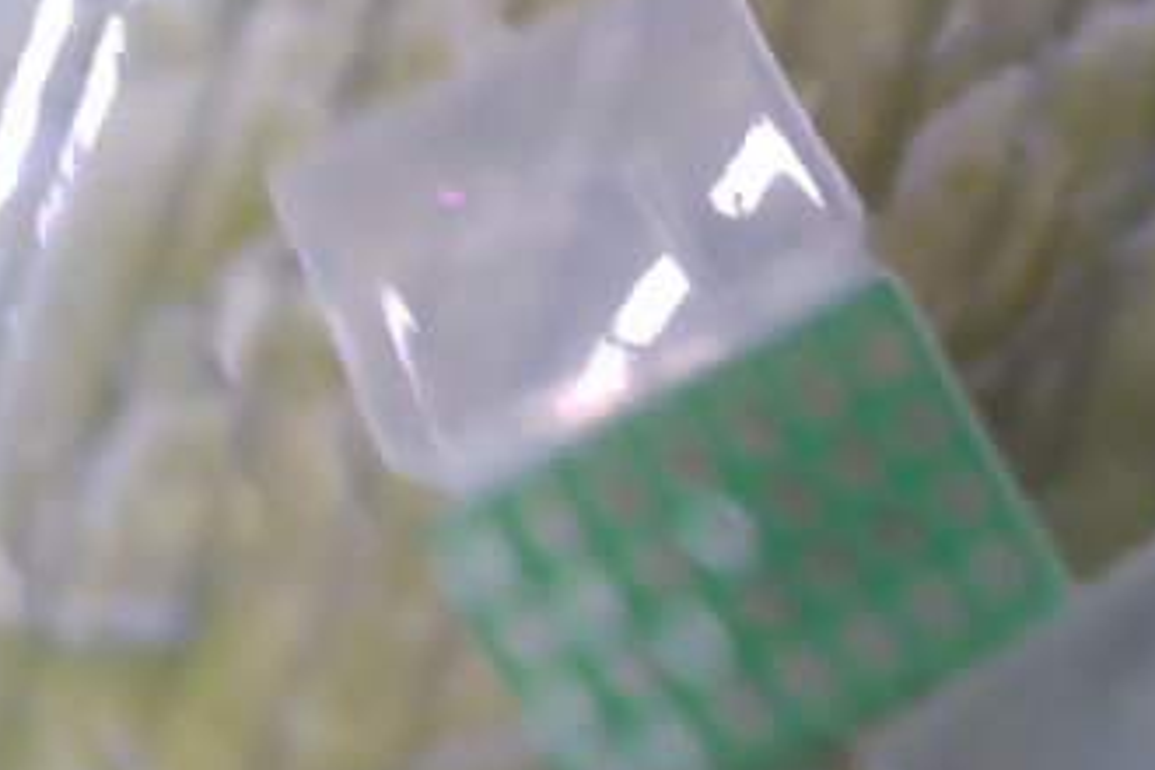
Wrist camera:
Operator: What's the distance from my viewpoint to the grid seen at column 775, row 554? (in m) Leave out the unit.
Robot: 0.351
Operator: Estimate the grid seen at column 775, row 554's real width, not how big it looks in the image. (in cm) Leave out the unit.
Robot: 11.7
